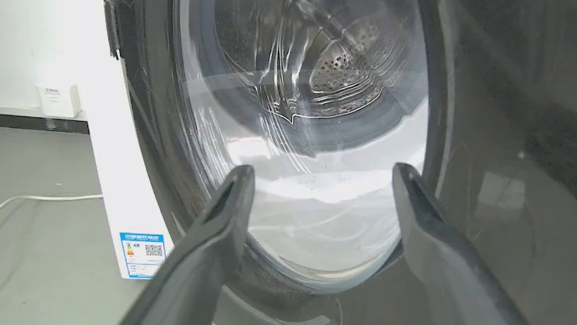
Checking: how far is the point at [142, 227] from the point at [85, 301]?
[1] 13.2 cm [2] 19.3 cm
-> [2]
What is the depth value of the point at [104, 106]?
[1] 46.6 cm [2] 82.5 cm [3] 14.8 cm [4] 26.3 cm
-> [1]
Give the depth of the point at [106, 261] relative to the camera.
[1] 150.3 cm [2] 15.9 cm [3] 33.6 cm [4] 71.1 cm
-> [4]
